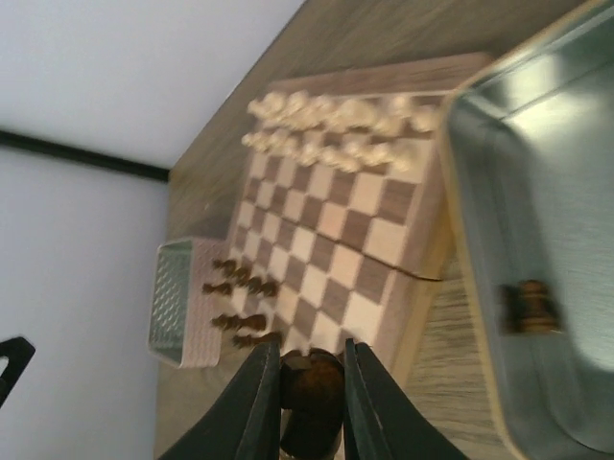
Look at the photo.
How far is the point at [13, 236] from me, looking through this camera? I'd estimate 681 millimetres.
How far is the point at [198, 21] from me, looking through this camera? I'd estimate 509 millimetres.
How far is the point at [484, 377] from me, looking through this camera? I'd estimate 220 millimetres.
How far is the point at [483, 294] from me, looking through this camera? I'd estimate 177 millimetres.
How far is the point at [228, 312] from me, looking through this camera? I'd estimate 444 millimetres.
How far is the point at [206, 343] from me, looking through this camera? I'd estimate 491 millimetres.
